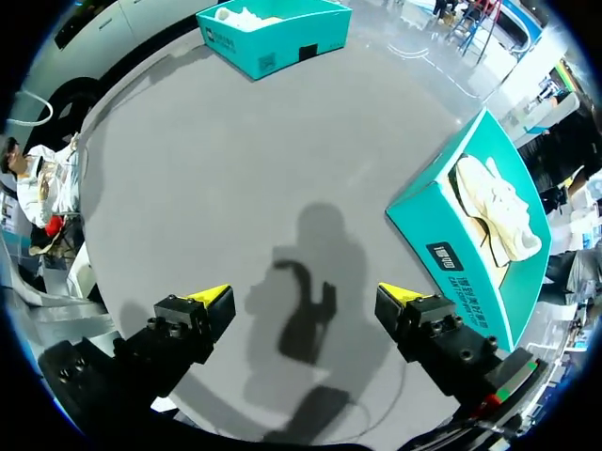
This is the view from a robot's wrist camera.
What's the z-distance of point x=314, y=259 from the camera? Approximately 11.7 in.
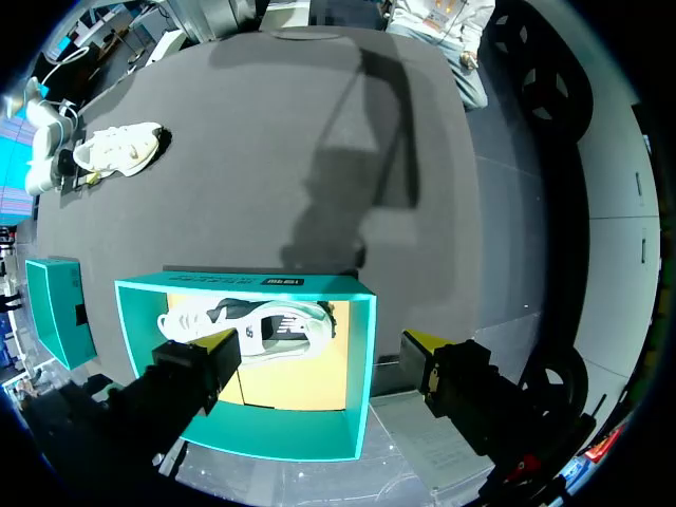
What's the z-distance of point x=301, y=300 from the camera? Approximately 9.2 in.
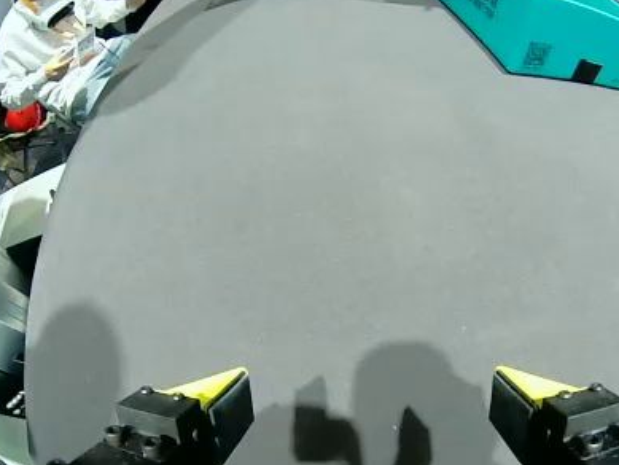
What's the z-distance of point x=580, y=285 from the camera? Approximately 8.6 in.
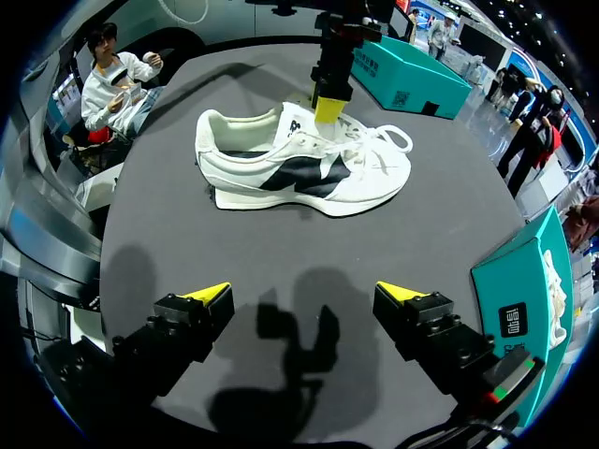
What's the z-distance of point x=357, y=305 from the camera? Approximately 8.4 in.
